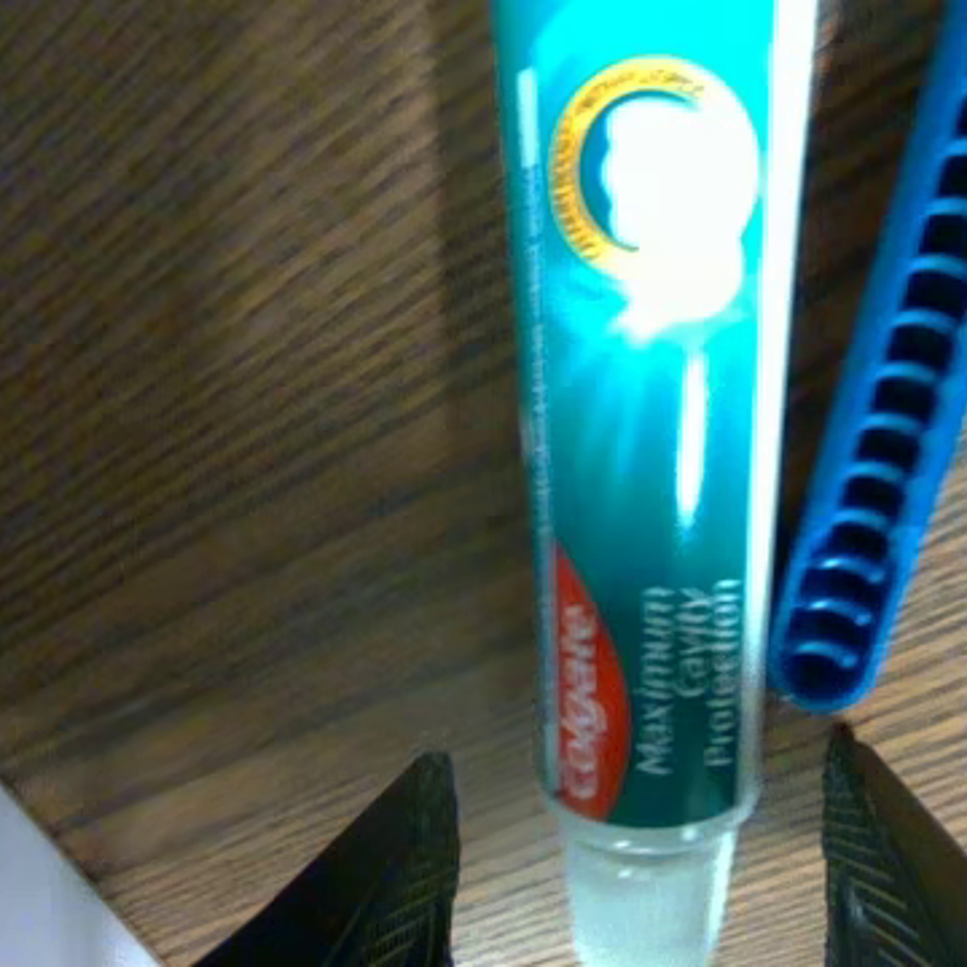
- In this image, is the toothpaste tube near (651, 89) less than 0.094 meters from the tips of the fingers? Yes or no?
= yes
